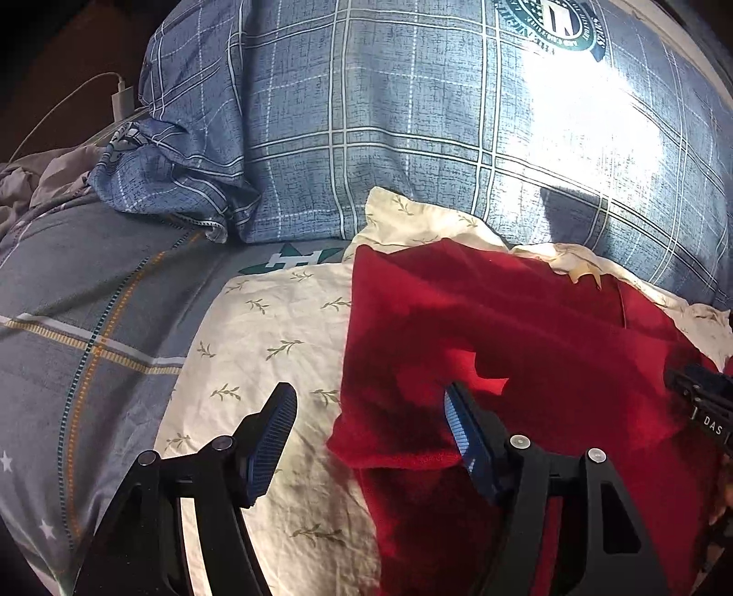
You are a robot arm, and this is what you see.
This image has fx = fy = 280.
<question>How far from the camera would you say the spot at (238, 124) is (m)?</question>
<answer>Roughly 0.228 meters.</answer>
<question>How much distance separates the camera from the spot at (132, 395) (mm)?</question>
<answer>Roughly 169 millimeters.</answer>
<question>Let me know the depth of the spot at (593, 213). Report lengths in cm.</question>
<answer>Roughly 23.1 centimeters.</answer>
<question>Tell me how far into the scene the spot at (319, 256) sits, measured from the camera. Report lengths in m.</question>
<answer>Roughly 0.287 meters.</answer>
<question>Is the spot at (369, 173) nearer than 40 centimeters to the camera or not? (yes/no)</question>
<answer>Yes.</answer>
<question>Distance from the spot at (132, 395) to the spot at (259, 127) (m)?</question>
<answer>Roughly 0.294 meters.</answer>
